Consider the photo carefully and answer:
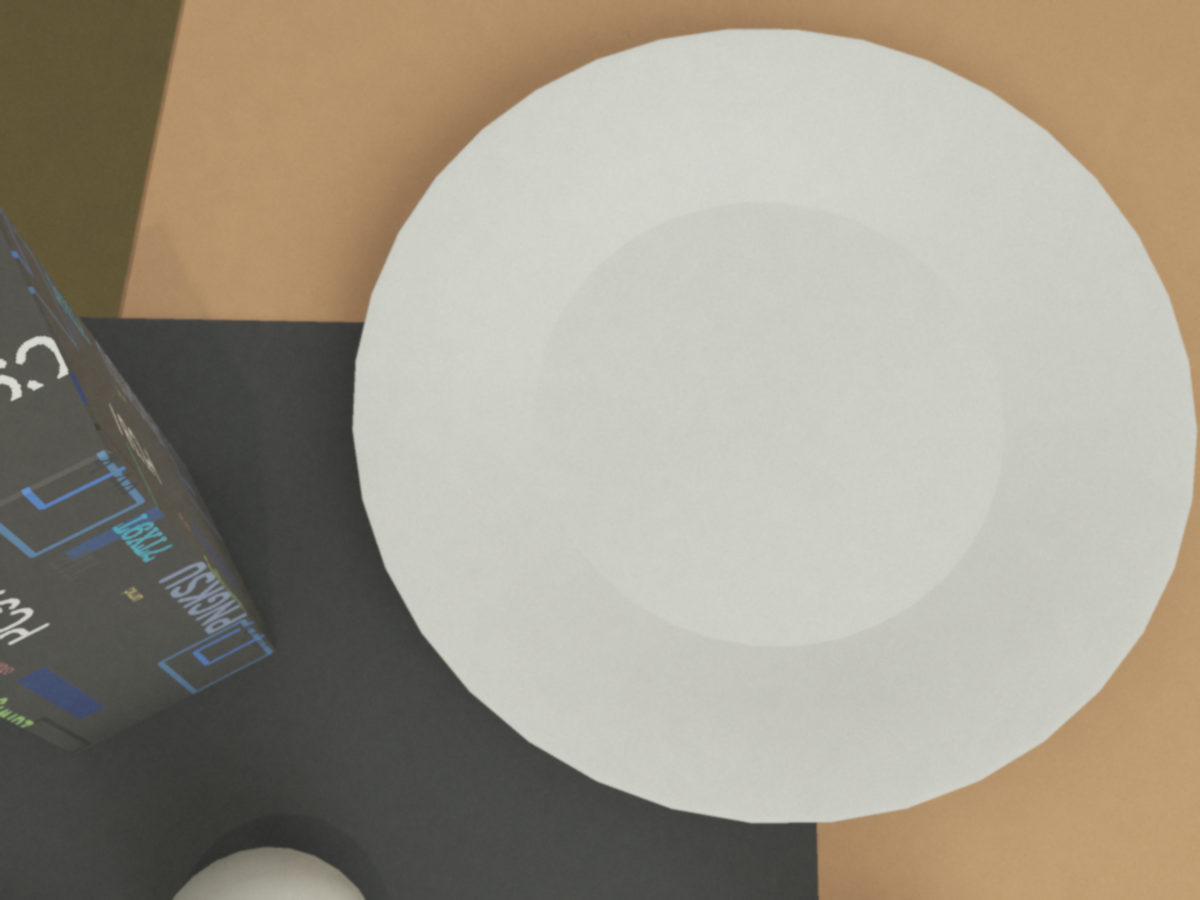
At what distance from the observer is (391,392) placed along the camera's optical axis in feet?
1.786

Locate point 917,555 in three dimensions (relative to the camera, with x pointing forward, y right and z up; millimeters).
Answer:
(545, 100, -33)

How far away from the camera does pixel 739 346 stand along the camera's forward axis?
1.858ft

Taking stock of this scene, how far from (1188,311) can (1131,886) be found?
0.627ft

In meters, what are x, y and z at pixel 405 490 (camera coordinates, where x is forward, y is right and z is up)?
(0.535, -0.060, -0.013)

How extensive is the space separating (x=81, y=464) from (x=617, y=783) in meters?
0.212

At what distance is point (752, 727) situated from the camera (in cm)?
51.8

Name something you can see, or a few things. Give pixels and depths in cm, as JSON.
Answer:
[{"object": "plate", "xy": [774, 426], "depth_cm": 55.8}]

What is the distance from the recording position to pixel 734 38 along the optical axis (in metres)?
0.582

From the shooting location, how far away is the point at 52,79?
1.459 metres

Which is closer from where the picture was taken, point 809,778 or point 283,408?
point 809,778

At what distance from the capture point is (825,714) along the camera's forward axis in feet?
1.710

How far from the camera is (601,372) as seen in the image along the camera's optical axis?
56.3cm

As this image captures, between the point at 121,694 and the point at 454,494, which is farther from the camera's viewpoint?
the point at 454,494

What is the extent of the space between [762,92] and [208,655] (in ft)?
0.854

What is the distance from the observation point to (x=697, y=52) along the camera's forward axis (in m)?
0.582

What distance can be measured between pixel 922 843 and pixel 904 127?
9.26 inches

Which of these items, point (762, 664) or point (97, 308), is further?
point (97, 308)
